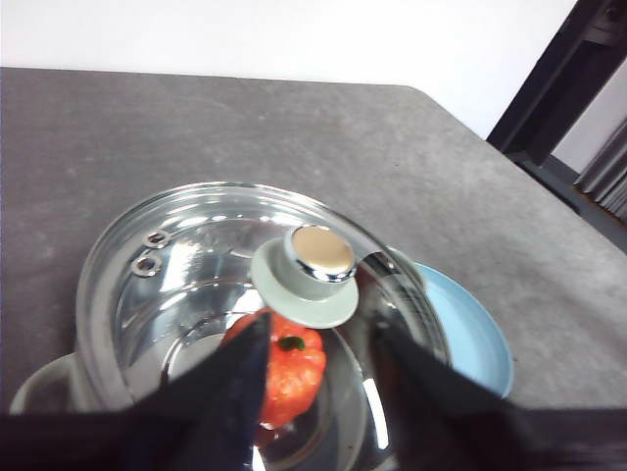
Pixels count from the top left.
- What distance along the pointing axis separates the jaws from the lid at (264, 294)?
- The along-axis distance from the fingertips to the lid at (264, 294) works out to 0.109m.
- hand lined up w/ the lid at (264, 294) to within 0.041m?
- Nope
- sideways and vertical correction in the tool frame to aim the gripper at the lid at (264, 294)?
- The in-plane displacement from the gripper axis to the lid at (264, 294) amounts to 0.032m left and 0.048m down.
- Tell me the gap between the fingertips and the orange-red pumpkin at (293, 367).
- The Euclidean distance from the gripper fingertips to the orange-red pumpkin at (293, 367) is 0.178m.
